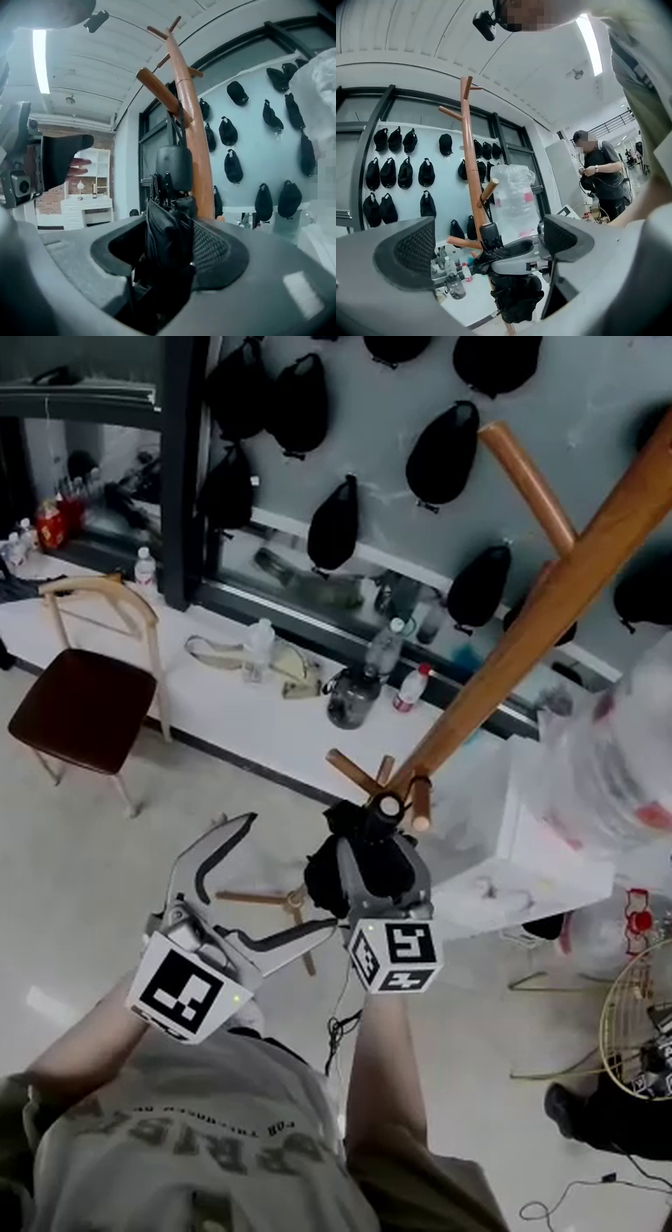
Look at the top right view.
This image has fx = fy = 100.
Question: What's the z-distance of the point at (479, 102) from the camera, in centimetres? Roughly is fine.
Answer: 142 cm.

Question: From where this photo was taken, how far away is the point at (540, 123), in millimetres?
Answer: 2522 mm.

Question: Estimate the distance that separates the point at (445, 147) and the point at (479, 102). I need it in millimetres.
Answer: 1015 mm.

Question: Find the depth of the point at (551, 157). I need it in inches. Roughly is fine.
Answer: 75 in.

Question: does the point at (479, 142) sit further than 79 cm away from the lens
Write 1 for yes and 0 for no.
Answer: 1

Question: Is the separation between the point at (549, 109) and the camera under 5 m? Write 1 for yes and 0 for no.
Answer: 1

